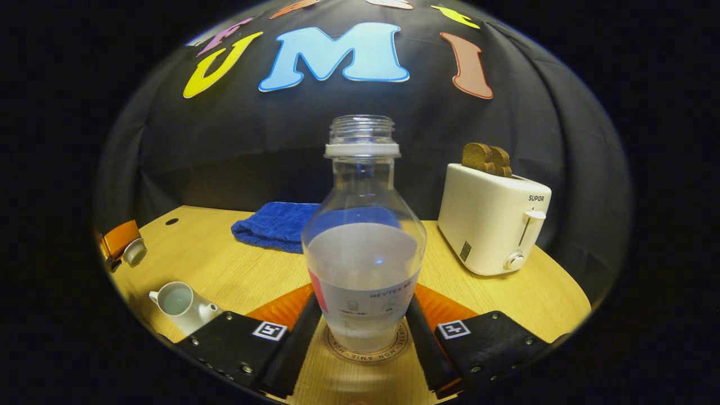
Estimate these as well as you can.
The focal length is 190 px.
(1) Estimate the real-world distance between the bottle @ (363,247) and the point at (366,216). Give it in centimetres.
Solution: 1.5 cm.
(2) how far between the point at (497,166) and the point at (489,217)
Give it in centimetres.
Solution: 10.7 cm.
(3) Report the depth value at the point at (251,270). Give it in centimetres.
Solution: 23.2 cm.
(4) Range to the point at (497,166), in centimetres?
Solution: 21.9 cm.
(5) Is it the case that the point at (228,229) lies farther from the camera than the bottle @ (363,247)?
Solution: Yes.
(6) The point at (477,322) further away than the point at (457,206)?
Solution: No.
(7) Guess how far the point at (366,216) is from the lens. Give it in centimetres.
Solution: 7.8 cm.
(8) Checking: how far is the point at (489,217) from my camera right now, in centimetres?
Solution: 18.8 cm.
